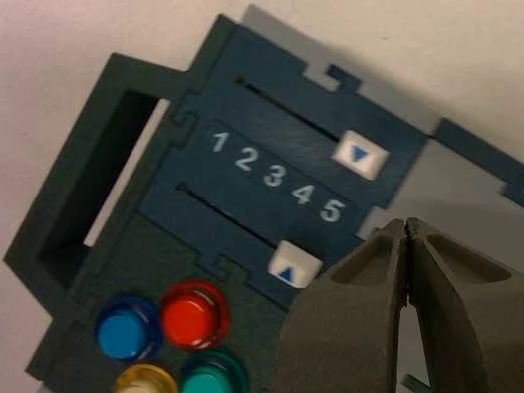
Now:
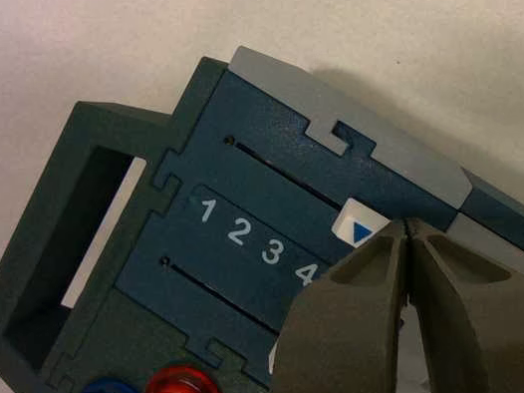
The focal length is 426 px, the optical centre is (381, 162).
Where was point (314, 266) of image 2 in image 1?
[310, 187]
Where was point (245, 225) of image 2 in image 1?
[251, 153]
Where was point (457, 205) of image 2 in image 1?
[431, 133]
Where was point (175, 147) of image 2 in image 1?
[195, 88]
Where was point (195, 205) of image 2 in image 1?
[209, 138]
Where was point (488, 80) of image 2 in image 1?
[463, 53]
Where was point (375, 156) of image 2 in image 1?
[361, 91]
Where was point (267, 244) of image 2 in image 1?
[269, 169]
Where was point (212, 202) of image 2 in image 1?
[224, 134]
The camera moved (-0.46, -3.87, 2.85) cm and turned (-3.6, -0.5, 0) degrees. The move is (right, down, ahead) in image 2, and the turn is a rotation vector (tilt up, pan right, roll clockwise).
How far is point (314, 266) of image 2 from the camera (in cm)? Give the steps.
Match in image 1: (310, 187)
Lens distortion: small
With the camera's turn undone = (310, 187) rotated by (3.6, 0.5, 0) degrees = (314, 160)
Disparity in y = 160 - 266 = -106 px
Pixels from centre = 160 - 162 = -2 px
Depth = (focal length * move down - pixels from centre * move ahead) / disparity = (426 * (-3.87) - (-2) * 2.85) / (-106) = (-1648.62 - (-5.7)) / (-106) = -1642.92 / (-106) = 15.5 cm
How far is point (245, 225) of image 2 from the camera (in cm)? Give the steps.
Match in image 1: (251, 153)
Lens distortion: small
With the camera's turn undone = (251, 153) rotated by (3.6, 0.5, 0) degrees = (255, 126)
Disparity in y = 126 - 225 = -99 px
Pixels from centre = 126 - 162 = -36 px
Depth = (focal length * move down - pixels from centre * move ahead) / disparity = (426 * (-3.87) - (-36) * 2.85) / (-99) = (-1648.62 - (-102.6)) / (-99) = -1546.02 / (-99) = 15.6 cm
